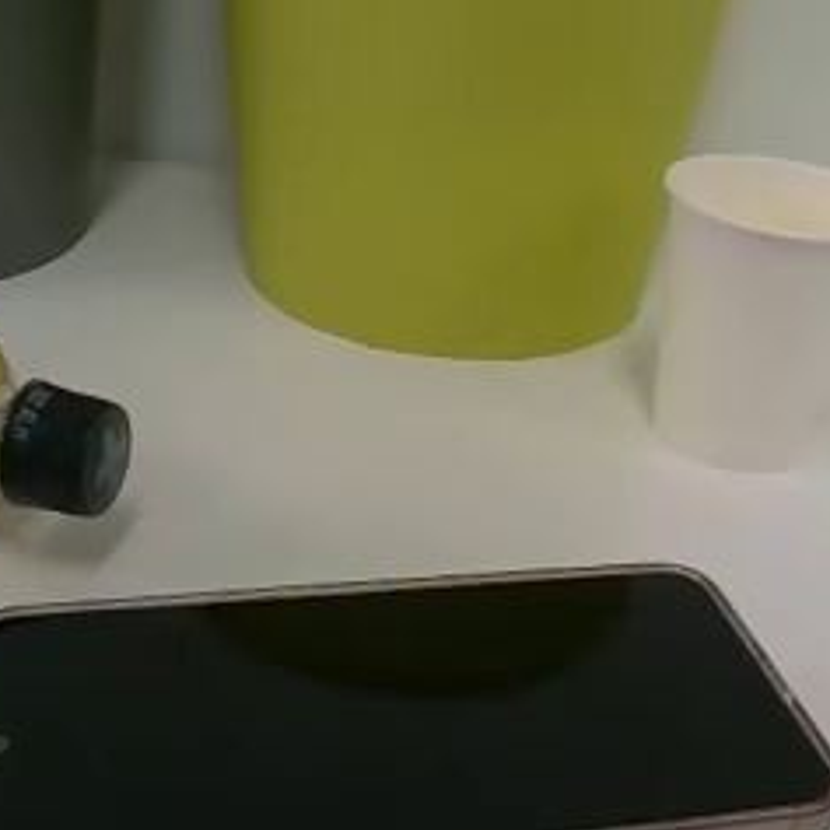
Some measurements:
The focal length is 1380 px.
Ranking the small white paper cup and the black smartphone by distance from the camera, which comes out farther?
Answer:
The small white paper cup
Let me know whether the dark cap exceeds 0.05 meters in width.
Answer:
Nope
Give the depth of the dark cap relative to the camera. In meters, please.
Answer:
0.331 meters
